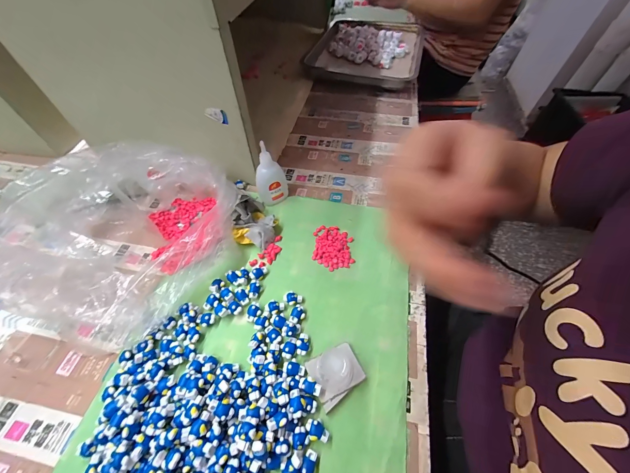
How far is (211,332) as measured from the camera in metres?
0.299

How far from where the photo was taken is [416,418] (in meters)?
0.247

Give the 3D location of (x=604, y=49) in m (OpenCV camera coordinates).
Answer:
(0.936, -0.603, 0.855)

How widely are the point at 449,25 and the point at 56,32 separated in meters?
0.749

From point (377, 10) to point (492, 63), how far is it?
0.950 m

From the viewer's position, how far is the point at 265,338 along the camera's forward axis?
286mm

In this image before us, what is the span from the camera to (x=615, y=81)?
0.862 metres

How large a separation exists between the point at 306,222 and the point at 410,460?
27.9 centimetres

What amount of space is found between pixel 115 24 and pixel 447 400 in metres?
0.595

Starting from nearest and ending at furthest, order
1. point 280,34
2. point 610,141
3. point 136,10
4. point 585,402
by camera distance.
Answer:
point 585,402
point 610,141
point 136,10
point 280,34

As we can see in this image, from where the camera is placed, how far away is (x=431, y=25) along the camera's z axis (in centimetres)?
64.4

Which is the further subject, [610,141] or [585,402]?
[610,141]

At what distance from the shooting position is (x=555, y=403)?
0.156 metres

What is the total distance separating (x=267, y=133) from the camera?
49.8cm

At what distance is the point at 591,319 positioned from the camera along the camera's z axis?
0.160 metres

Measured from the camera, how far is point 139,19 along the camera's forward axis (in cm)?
32.9

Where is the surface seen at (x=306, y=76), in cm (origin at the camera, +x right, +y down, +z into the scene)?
(-1.8, -35.4, 58.7)

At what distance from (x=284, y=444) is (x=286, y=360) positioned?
68 mm

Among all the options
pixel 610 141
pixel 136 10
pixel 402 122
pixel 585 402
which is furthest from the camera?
pixel 402 122

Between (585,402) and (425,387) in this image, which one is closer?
(585,402)

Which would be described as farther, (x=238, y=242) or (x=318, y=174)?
(x=318, y=174)

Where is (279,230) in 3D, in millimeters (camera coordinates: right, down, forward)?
(-51, -8, 376)

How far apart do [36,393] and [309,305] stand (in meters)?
0.290
